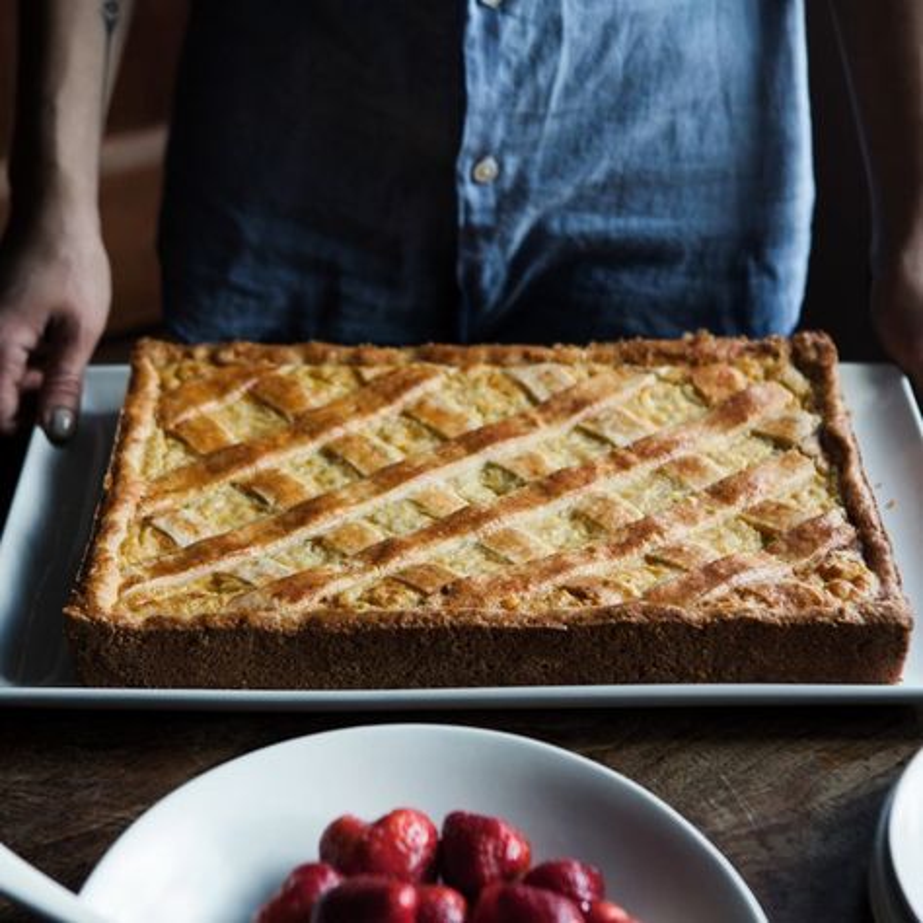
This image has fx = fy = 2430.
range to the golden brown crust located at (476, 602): 0.988 m
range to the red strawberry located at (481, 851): 0.828 m
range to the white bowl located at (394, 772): 0.889 m
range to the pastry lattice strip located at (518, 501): 1.062 m
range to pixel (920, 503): 1.082 m
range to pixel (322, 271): 1.293 m
